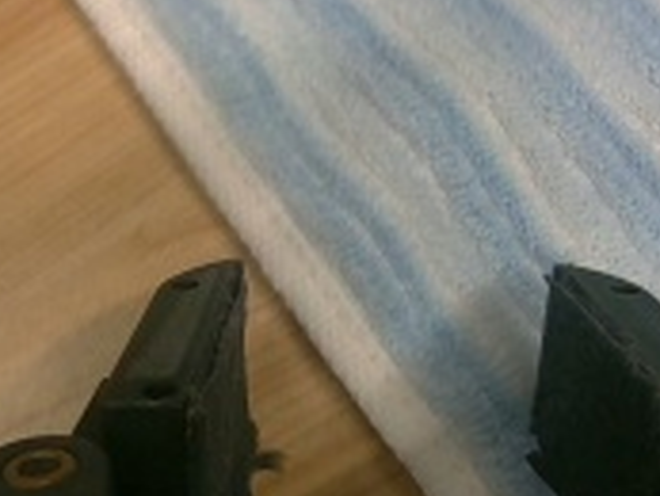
Q1. What distance separates pixel column 642, row 391 from pixel column 70, row 62?
a: 4 inches
b: 2 inches
c: 6 inches
A1. a

Q2. If I'm looking through this camera, how far away is pixel column 642, row 391?
a: 3 inches
b: 2 inches
c: 1 inch
A2. a

Q3. Camera-to-pixel column 295, row 494 range?
a: 4 inches
b: 3 inches
c: 6 inches
d: 2 inches
A3. a

Q4. From pixel column 291, row 51, how far is pixel column 165, row 154?
a: 2 inches
b: 1 inch
A4. b

Q5. Is pixel column 70, row 62 more than 2 inches from where the picture was taken?
a: No
b: Yes
A5. b

Q6. Can you measure pixel column 146, row 265 to pixel column 368, row 490?
a: 1 inch
b: 6 inches
c: 3 inches
d: 2 inches
A6. d

Q7. What depth would a depth sensor at the camera report for pixel column 291, row 51?
a: 11 inches
b: 2 inches
c: 23 inches
d: 5 inches
A7. d

Q8. Along the viewing direction, how far away is pixel column 368, row 490?
a: 4 inches
b: 3 inches
A8. a

